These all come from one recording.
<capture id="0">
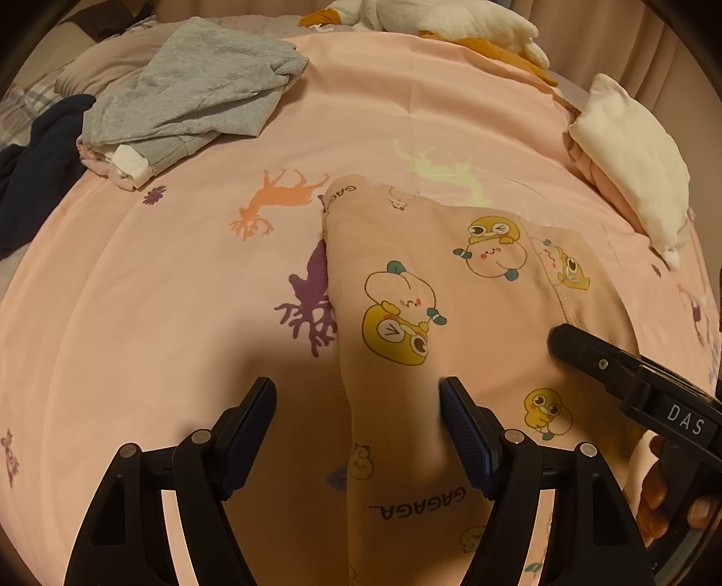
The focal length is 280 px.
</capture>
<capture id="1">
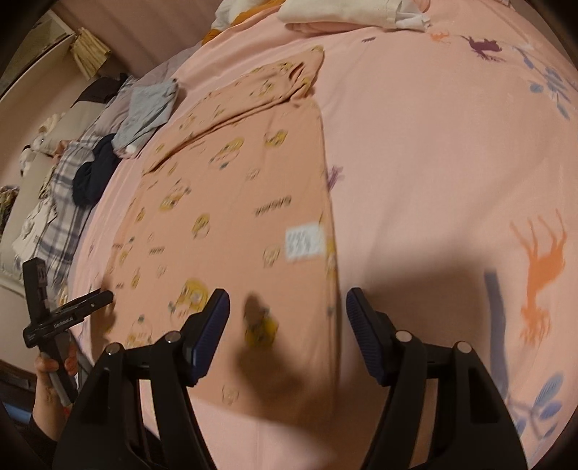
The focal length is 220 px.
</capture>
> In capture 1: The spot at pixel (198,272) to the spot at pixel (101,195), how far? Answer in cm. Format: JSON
{"value_cm": 70.9}
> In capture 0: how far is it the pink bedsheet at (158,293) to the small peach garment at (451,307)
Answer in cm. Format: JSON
{"value_cm": 16.8}
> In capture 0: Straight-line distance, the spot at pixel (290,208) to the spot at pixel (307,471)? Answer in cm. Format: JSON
{"value_cm": 16.1}
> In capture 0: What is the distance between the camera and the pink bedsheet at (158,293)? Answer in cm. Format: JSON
{"value_cm": 13.9}
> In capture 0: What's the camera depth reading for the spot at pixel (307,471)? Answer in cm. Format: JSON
{"value_cm": 10.7}
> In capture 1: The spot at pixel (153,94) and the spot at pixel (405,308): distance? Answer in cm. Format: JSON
{"value_cm": 78.1}
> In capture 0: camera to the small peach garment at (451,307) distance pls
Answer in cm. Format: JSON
{"value_cm": 12.8}
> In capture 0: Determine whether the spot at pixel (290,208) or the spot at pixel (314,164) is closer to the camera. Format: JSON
{"value": "spot at pixel (290,208)"}
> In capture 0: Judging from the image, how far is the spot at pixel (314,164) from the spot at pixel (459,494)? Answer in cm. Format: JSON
{"value_cm": 24.0}
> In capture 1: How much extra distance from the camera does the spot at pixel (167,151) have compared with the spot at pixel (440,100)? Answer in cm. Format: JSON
{"value_cm": 18.7}
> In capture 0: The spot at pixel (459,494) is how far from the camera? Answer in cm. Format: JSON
{"value_cm": 8.5}
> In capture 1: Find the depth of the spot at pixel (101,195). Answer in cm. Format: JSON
{"value_cm": 54.5}
